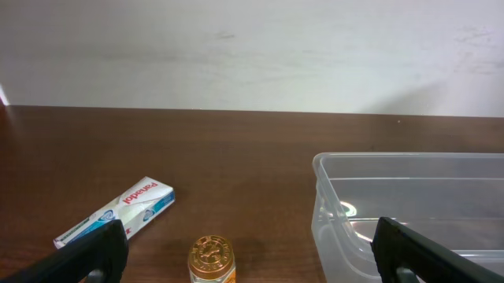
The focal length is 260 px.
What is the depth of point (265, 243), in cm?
29.7
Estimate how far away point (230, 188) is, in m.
0.382
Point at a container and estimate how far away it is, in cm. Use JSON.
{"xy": [436, 191], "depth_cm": 31.3}
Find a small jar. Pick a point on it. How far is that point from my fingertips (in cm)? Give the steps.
Where the fingertips would meet: at (250, 232), depth: about 9.5 cm
Small jar: at (213, 267), depth: about 21.4 cm
Ahead = object depth - fingertip depth = 21.4 - 9.5 = 11.9 cm
Right of the fingertips: about -3.3 cm
Down from the fingertips: about 7.2 cm
Straight-line distance = sqrt(ahead^2 + right^2 + down^2) = sqrt(11.9^2 + (-3.3)^2 + 7.2^2) = 14.3 cm
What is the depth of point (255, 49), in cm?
57.8
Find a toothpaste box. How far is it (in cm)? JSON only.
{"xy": [146, 200], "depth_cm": 31.1}
